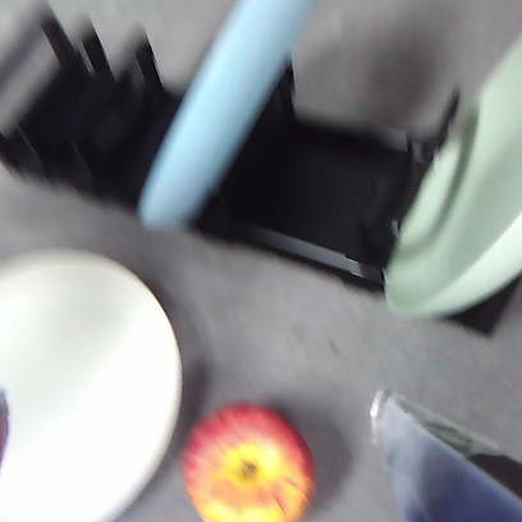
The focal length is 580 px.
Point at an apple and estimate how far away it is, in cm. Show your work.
Location: (248, 461)
Opposite edges: (194, 506), (304, 440)
Size in pixels = √((304 - 194)² + (506 - 440)²) = 128 px
True size ≈ 6.5 cm
Depth = focal length · true size / size in pixels = 580 · 6.5 / 128 = 29.5 cm
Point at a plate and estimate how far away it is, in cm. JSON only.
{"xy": [60, 329], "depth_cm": 41.5}
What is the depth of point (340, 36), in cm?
47.4
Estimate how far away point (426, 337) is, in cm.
35.6
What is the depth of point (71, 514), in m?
0.354
